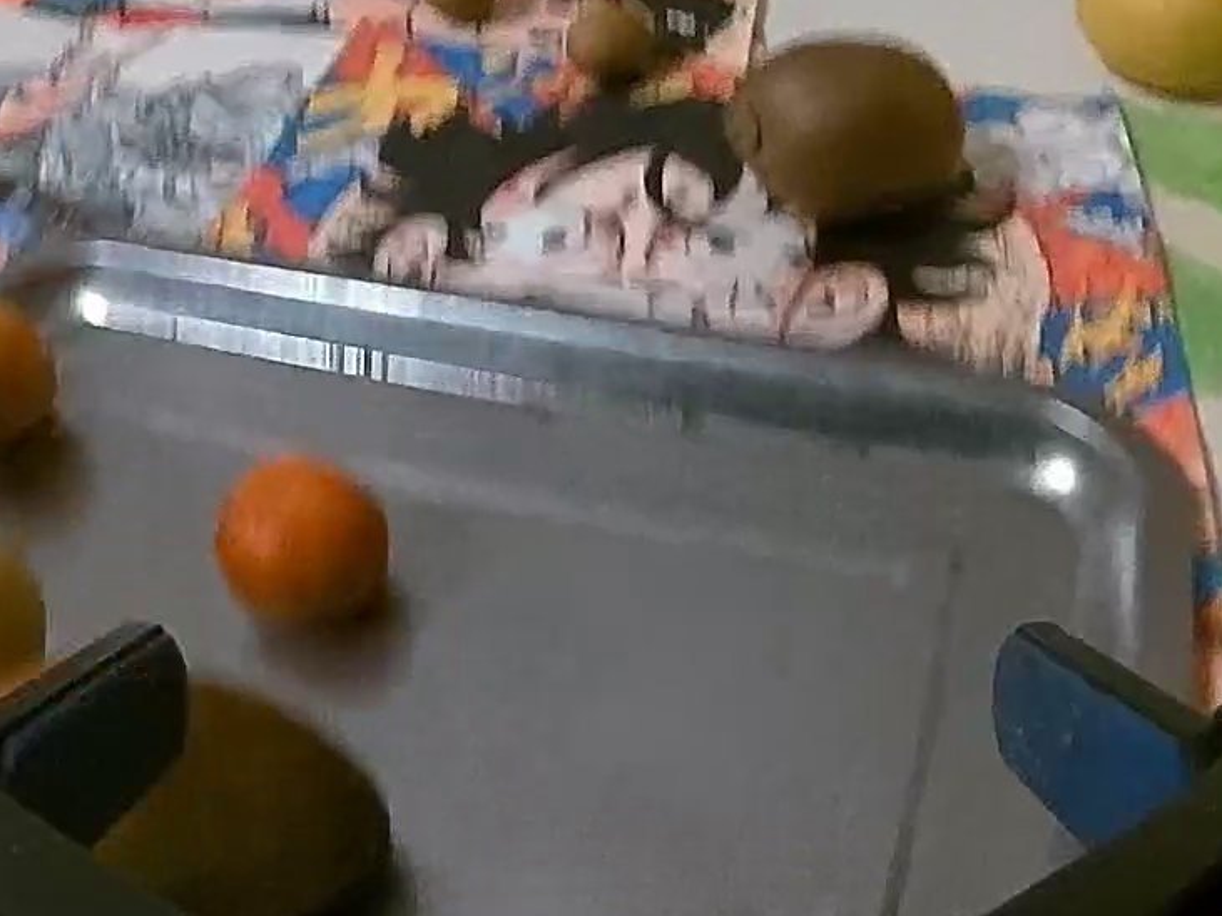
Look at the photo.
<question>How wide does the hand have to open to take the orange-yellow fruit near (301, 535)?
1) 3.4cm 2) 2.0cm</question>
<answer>1</answer>
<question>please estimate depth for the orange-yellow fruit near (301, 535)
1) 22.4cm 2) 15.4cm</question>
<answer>1</answer>
